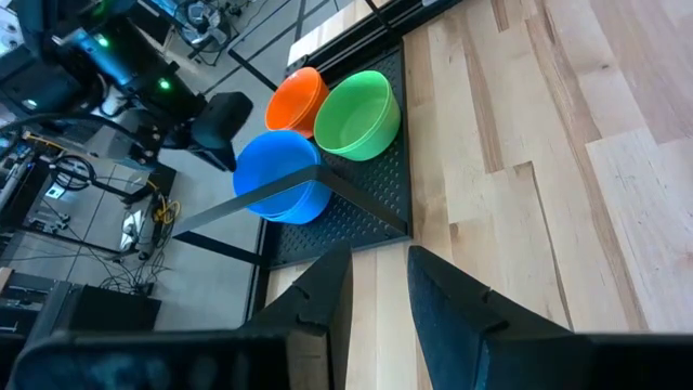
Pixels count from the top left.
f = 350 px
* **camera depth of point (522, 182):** 32.8 cm
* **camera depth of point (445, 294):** 7.4 cm
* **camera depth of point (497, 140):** 36.2 cm
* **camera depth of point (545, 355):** 4.3 cm
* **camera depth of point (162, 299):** 246.9 cm
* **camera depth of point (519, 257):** 30.3 cm
